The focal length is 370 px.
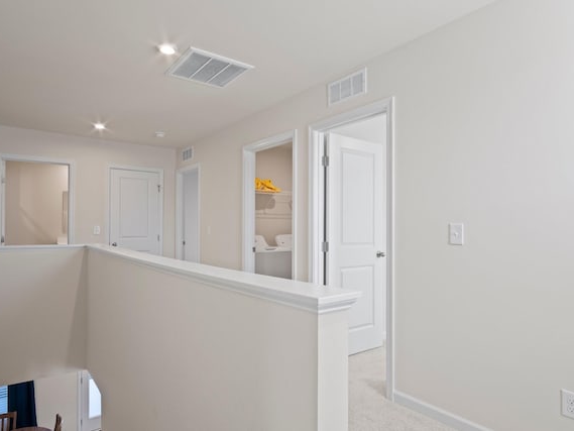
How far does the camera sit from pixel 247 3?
2.08 m

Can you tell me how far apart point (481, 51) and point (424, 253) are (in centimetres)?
122

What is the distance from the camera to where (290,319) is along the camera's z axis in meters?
1.27

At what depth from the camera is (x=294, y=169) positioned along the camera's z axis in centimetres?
352

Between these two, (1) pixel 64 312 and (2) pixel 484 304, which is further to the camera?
(1) pixel 64 312

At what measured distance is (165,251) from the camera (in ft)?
19.5

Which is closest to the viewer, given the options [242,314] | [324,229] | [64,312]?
[242,314]

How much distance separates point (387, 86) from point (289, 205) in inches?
121

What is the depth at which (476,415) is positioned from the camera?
2100 millimetres

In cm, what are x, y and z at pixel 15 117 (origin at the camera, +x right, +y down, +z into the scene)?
(-313, -113, 420)

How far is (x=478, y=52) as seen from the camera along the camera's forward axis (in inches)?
84.6

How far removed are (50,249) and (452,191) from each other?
3.87 meters

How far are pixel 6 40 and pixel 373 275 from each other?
352cm

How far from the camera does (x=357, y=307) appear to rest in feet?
11.6

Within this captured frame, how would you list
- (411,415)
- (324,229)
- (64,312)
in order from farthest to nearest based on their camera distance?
(64,312) > (324,229) > (411,415)

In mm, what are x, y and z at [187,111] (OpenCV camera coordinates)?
(-1095, -1138, 4040)

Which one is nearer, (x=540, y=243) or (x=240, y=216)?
(x=540, y=243)

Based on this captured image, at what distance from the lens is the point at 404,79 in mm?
2549

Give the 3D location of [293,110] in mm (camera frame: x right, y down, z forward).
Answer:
(56, -1002, 3552)

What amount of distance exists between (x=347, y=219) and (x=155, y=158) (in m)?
3.65

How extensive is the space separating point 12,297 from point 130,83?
98.6 inches

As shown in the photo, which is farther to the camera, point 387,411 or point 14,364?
point 14,364

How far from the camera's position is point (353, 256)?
11.6 ft
